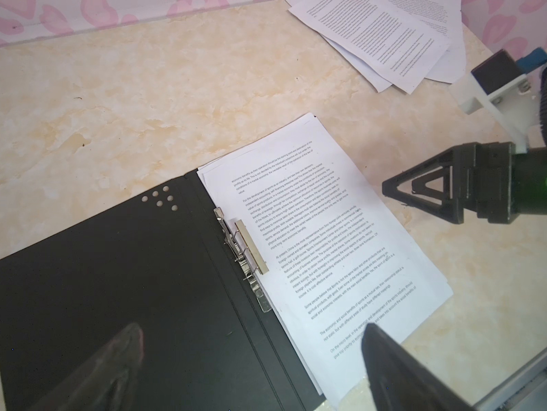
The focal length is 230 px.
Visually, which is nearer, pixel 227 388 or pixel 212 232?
pixel 227 388

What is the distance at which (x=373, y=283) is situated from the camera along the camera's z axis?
312 millimetres

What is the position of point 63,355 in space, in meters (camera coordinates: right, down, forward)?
(-0.221, 0.147, 0.220)

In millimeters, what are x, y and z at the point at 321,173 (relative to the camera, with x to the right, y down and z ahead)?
(69, -45, 354)

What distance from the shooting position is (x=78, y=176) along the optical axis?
29.0cm

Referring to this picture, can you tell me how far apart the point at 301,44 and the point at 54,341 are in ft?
1.883

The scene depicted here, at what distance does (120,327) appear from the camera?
0.782 feet

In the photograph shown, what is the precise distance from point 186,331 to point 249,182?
0.192 meters

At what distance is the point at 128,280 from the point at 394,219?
1.192 feet

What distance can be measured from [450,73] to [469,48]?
11.1 cm

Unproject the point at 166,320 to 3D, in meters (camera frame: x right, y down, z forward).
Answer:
(-0.122, 0.122, 0.249)

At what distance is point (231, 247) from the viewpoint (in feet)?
0.952

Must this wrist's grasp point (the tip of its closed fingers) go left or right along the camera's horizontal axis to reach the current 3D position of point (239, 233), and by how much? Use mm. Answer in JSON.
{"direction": "left", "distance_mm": 35}

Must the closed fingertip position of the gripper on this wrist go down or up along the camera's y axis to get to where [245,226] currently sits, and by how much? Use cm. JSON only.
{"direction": "up", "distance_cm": 2.4}

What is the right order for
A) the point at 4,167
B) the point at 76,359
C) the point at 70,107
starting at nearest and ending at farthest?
the point at 76,359 < the point at 4,167 < the point at 70,107

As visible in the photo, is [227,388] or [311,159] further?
[311,159]

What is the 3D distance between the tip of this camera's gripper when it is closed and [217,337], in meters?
0.191

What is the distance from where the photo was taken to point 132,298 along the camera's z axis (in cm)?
25.0

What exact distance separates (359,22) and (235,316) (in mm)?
597

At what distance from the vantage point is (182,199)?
0.303 m

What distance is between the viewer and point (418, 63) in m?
0.494

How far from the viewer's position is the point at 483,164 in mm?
227

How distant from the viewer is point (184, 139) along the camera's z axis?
0.340 meters

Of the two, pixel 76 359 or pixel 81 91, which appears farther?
pixel 81 91

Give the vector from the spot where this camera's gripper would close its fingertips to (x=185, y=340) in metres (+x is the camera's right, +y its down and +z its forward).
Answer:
(-0.088, 0.090, 0.153)

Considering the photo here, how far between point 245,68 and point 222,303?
372 millimetres

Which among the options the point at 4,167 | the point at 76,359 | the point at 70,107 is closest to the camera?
the point at 76,359
